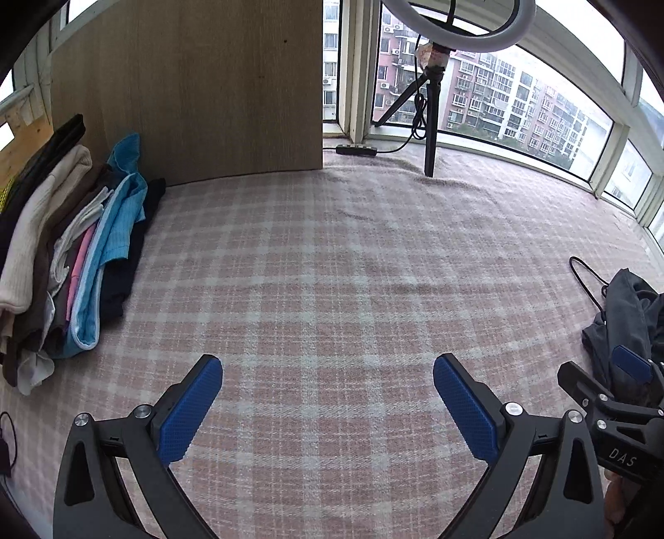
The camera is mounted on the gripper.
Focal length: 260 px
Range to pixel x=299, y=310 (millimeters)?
about 204 mm

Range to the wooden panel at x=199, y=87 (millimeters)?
about 241 mm

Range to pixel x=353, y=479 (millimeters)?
about 128 mm

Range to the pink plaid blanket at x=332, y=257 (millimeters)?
about 240 mm

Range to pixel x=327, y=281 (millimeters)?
about 223 mm

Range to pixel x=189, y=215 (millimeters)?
about 278 mm

